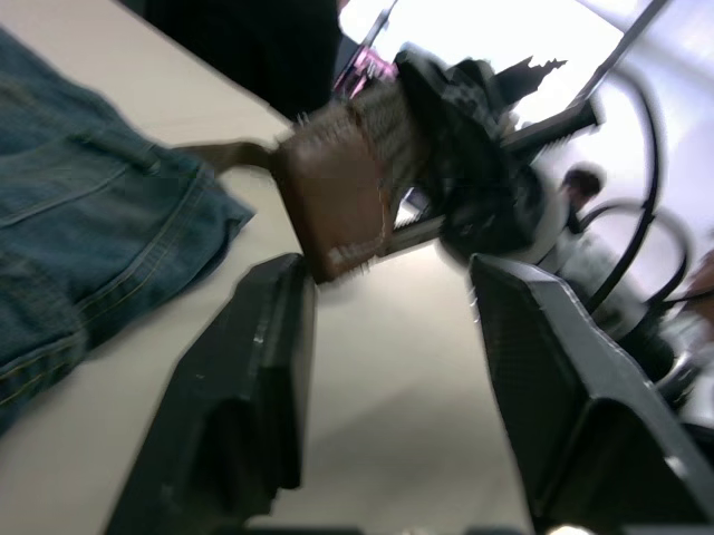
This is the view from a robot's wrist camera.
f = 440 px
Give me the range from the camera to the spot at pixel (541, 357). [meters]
0.065 meters.

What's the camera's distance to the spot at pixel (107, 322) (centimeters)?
19.2 centimeters.

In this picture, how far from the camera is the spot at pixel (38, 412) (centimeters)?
15.8 centimeters.

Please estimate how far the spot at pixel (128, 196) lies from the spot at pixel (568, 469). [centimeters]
28.6 centimeters.

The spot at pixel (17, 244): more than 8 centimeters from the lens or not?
Yes.

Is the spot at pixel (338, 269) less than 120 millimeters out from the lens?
Yes.

